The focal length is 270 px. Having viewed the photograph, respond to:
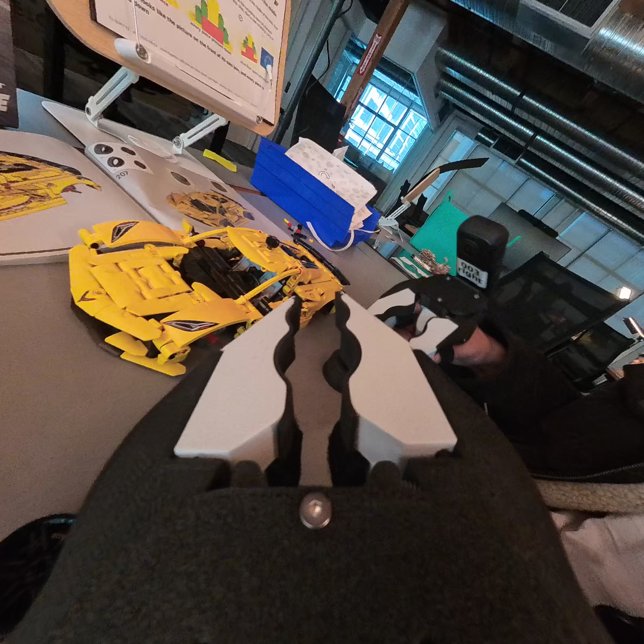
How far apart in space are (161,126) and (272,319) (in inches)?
127.87

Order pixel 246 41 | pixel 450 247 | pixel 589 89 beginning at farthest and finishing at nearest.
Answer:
1. pixel 589 89
2. pixel 450 247
3. pixel 246 41

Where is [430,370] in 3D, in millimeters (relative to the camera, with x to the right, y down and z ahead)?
(35, 16, 86)

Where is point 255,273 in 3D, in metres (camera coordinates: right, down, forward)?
(-0.067, -0.049, 0.271)

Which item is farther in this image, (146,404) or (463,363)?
(463,363)

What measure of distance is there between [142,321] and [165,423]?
0.12m

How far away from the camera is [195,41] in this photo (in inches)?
13.78

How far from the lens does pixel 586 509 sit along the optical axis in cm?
29.2

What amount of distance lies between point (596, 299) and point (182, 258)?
139.7 centimetres

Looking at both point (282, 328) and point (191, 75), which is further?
point (191, 75)

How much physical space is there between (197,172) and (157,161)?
130 millimetres

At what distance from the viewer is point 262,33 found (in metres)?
0.43

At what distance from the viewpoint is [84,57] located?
1.66 m

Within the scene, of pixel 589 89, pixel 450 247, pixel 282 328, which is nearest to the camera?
pixel 282 328

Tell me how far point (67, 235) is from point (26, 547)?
0.22 m

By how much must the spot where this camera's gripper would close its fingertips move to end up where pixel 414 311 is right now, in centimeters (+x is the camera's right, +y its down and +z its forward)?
(11.6, 0.1, 18.7)

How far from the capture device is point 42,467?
12.3cm

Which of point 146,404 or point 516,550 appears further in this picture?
point 146,404

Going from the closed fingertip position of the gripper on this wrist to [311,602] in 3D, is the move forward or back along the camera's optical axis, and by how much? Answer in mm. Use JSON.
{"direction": "back", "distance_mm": 113}

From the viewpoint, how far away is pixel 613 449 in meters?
0.29

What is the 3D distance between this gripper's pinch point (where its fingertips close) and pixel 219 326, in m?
0.08

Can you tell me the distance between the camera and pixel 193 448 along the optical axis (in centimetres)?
6.4

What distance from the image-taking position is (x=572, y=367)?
9.891 ft

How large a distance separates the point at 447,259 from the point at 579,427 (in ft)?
3.85

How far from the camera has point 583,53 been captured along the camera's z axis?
243.6 cm

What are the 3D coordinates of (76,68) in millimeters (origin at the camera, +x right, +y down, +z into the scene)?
(-1599, -1654, 1761)

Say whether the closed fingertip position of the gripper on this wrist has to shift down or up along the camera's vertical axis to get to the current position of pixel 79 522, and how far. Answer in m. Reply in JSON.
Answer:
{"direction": "down", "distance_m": 0.052}
